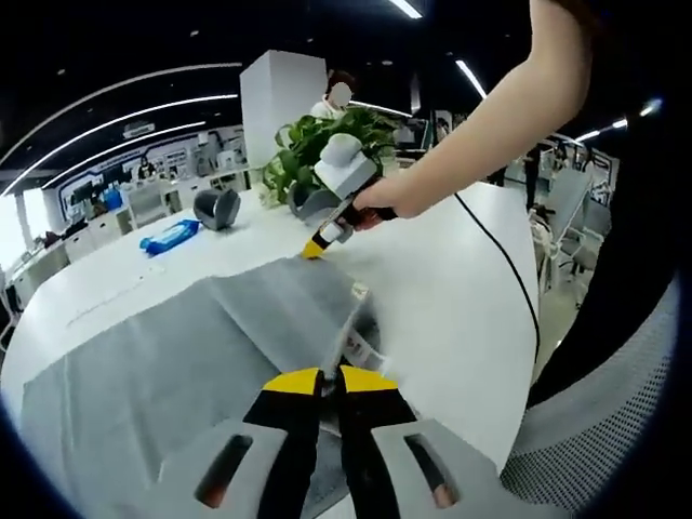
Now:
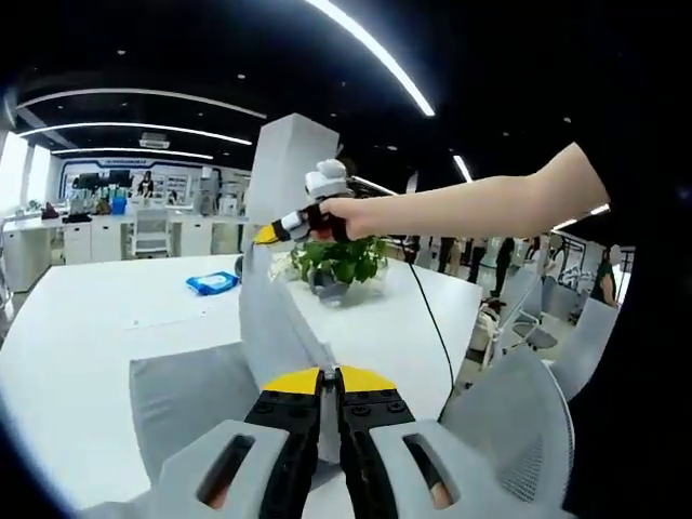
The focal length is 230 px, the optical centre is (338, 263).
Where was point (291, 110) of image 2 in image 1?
[264, 49]
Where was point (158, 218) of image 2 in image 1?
[151, 195]
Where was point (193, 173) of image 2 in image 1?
[190, 144]
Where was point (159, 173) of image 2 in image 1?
[156, 155]
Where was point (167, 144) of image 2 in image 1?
[152, 126]
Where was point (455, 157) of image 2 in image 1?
[458, 62]
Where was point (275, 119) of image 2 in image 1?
[251, 63]
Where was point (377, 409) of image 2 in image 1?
on the gripper
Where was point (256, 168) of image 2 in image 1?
[245, 117]
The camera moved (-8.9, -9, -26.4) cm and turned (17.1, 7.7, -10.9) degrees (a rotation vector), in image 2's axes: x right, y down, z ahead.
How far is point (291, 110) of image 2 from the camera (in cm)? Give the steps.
Same point in image 1: (264, 49)
Lens distortion: too large to triangulate
Depth by eye ≈ 328.2 cm
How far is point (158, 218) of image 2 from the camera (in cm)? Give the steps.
Same point in image 1: (151, 195)
Lens distortion: too large to triangulate
Depth by eye ≈ 199.4 cm
